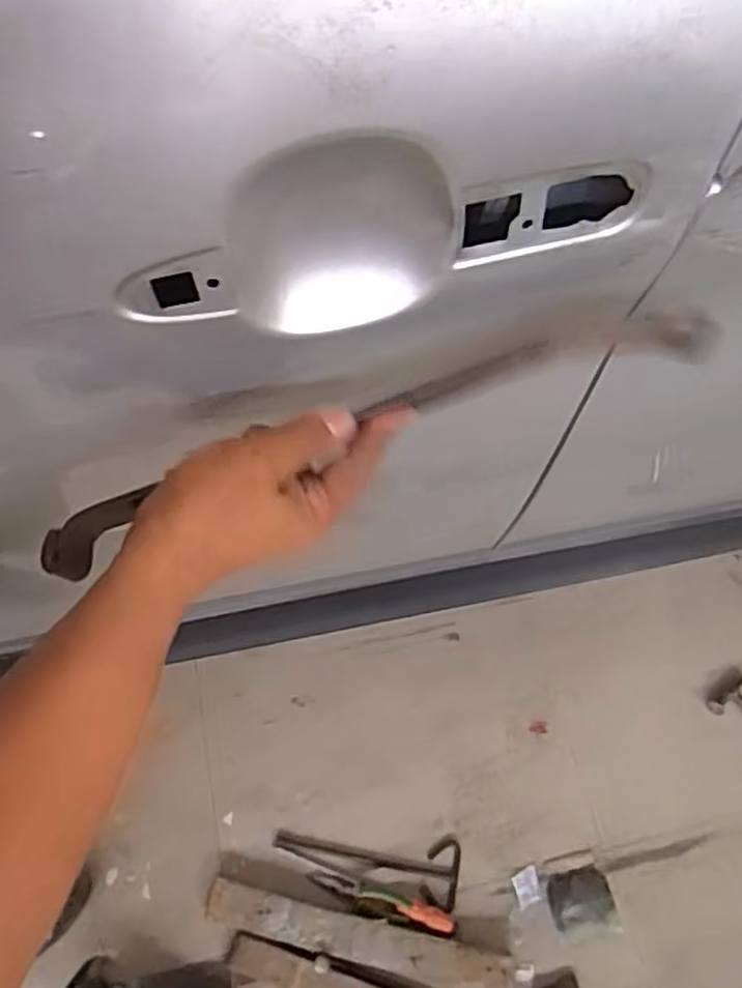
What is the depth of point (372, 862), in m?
1.15
